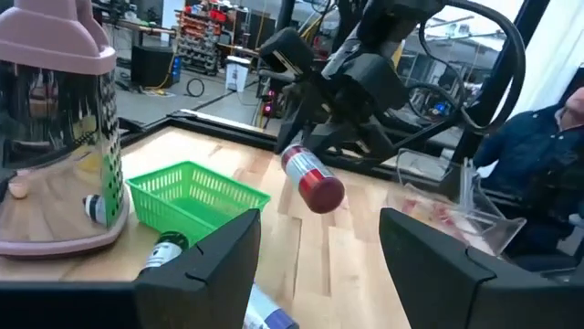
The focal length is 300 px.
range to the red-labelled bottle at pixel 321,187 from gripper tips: 13.7 cm
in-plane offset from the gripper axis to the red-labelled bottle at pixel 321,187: 1.2 cm to the right / 4.4 cm down
